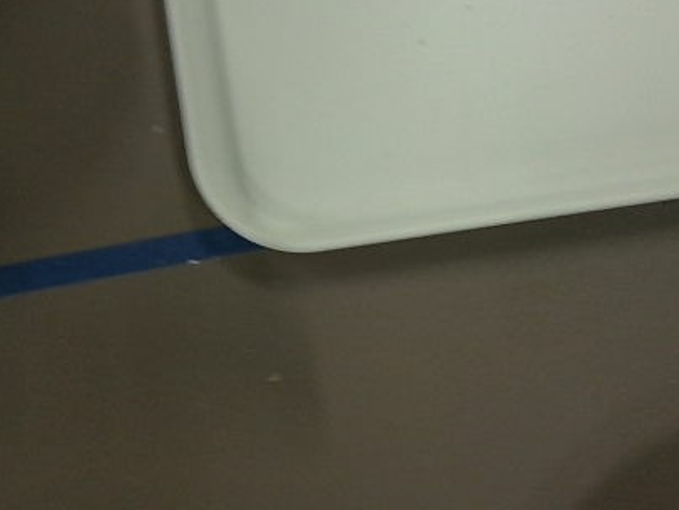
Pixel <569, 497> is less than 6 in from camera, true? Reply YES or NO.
NO

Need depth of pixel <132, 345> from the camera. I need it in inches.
about 9.9 in

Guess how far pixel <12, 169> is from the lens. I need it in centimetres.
about 25.6 cm

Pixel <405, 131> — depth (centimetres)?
about 25.7 cm

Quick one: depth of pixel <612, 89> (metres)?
about 0.261 m

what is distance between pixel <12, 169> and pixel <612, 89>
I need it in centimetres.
about 20.3 cm

